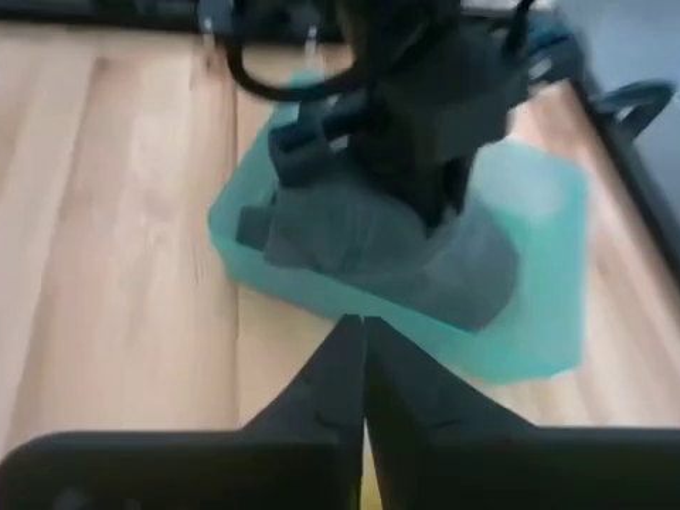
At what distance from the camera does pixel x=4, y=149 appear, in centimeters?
~37.1 centimeters

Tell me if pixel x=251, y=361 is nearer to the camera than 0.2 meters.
no

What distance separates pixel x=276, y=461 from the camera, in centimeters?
~3.4 centimeters

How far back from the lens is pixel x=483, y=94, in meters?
~0.204 meters

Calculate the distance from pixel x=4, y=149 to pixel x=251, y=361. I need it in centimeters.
~27.7 centimeters

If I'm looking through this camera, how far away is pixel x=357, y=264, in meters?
~0.282 meters

